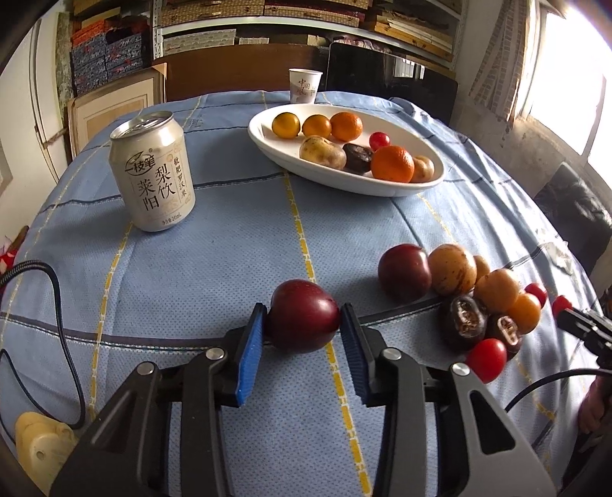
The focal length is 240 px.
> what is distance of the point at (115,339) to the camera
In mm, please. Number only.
113
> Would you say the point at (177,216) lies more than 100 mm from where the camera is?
Yep.
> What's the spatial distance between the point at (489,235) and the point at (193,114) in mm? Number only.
551
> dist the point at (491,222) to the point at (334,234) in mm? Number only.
241
